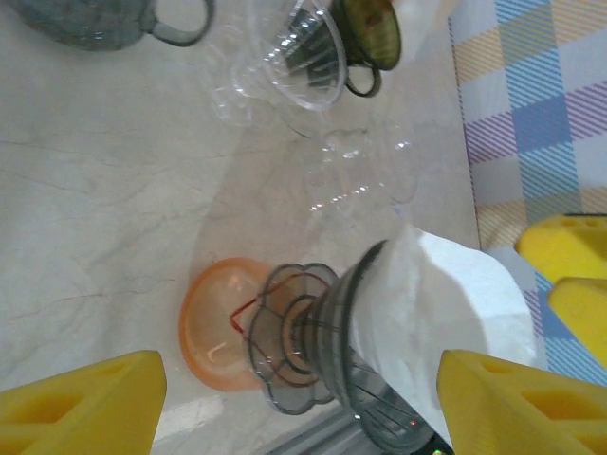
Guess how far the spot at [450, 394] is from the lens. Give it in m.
0.086
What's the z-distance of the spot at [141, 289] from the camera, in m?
0.261
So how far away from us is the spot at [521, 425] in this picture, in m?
0.060
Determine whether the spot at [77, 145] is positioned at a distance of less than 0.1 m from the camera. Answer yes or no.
No.
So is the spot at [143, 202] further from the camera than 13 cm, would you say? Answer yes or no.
Yes.
